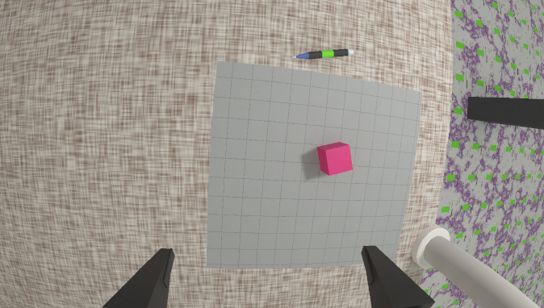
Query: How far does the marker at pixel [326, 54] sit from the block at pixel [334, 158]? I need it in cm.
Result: Roughly 15.5 centimetres.
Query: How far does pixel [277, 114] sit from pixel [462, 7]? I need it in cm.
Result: Roughly 172.8 centimetres.
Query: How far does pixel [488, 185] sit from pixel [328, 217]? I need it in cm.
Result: Roughly 178.9 centimetres.
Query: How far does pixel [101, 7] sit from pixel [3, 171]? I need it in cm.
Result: Roughly 31.9 centimetres.
